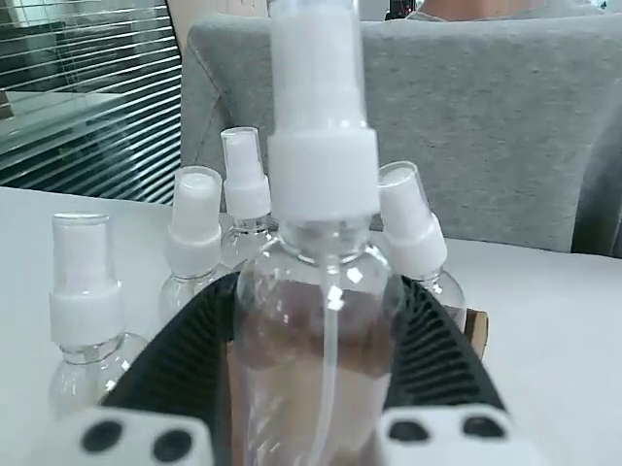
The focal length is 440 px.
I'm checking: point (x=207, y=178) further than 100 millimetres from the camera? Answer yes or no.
Yes.

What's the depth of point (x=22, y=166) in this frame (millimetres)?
About 796 millimetres.

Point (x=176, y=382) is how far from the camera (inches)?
About 3.5 inches.

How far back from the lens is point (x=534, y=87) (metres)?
About 0.304 metres.

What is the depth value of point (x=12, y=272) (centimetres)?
About 42.0 centimetres.

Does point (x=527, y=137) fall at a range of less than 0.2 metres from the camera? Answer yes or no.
No.

